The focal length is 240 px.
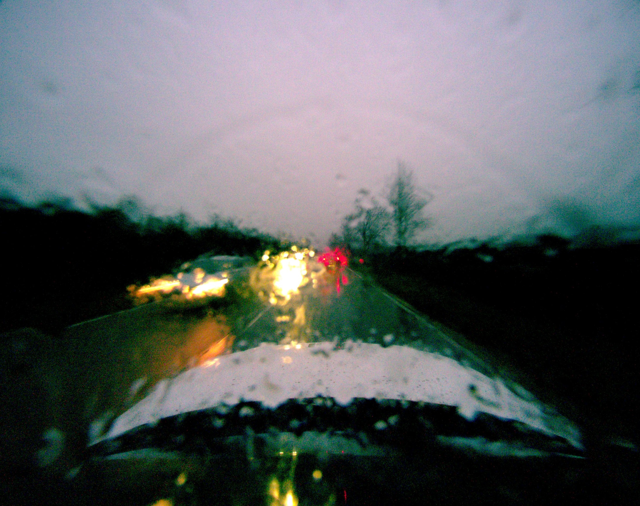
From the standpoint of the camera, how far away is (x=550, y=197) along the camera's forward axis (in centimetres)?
668

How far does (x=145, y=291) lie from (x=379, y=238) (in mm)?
25747

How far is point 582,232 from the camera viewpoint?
590 centimetres

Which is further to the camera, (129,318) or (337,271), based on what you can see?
(337,271)

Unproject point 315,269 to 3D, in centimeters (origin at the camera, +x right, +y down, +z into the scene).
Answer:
(-74, 140, 1921)

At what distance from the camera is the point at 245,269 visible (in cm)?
898

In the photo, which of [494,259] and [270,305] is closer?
[270,305]

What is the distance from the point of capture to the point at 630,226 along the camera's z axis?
502 cm

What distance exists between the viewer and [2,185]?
320 inches

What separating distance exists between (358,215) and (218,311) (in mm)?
29950

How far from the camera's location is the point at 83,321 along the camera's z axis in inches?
216

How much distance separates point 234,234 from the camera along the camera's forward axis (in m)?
26.6

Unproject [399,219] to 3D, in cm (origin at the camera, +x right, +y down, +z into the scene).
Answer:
(592, -256, 1903)

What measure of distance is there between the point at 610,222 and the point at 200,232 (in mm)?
23695

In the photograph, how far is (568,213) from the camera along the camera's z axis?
6.29m

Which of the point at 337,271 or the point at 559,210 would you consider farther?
the point at 337,271

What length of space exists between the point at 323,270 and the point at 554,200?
14.5 meters

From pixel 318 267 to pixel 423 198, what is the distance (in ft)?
30.4

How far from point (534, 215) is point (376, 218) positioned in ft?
87.6

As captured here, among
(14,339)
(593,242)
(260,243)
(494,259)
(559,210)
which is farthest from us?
(260,243)

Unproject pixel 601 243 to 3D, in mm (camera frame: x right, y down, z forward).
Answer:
(5974, -160, 5169)

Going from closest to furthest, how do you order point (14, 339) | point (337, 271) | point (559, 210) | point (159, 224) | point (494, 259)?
point (14, 339) < point (559, 210) < point (494, 259) < point (159, 224) < point (337, 271)

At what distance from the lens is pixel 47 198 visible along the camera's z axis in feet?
32.3
